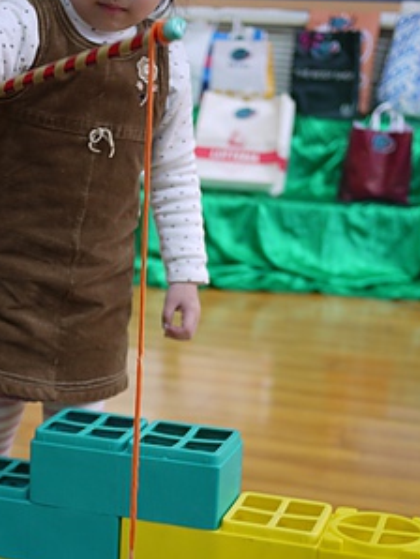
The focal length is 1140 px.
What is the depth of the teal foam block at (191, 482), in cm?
115.2
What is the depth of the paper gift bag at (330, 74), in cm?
390.0
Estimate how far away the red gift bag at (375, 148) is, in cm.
356.6
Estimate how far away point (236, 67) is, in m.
3.874
